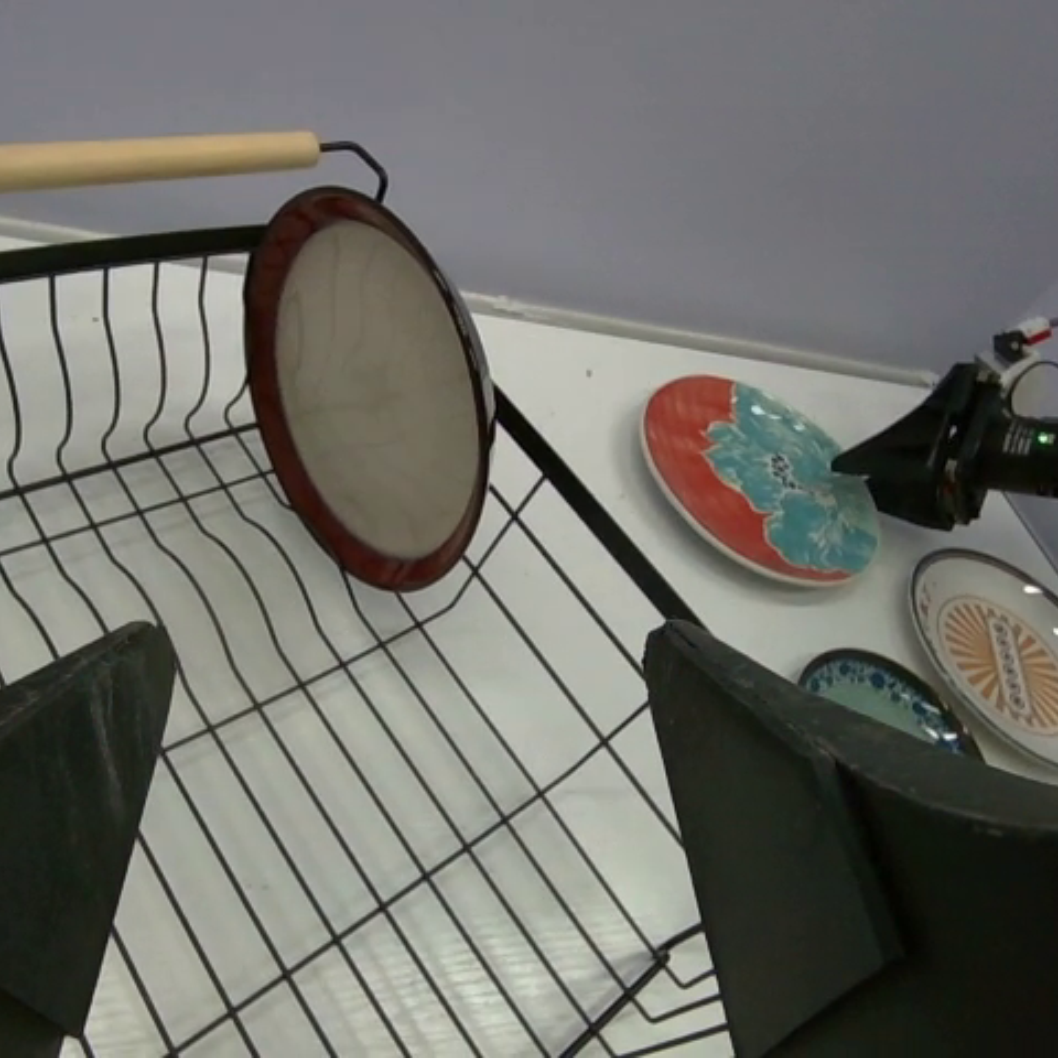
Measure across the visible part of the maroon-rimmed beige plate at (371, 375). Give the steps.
True size ≈ 19.2 cm
Opposite edges: (305, 192), (434, 581)
Size in pixels = √((434 − 305)² + (581 − 192)²) = 410 px
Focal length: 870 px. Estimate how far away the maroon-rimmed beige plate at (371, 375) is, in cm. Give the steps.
Depth = focal length × true size / size in pixels = 870 × 19.2 / 410 = 40.7 cm
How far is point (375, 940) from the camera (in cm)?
39.2
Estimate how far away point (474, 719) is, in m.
0.48
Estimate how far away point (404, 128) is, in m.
0.62
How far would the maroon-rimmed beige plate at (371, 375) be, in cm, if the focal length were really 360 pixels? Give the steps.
Depth = focal length × true size / size in pixels = 360 × 19.2 / 410 = 16.9 cm
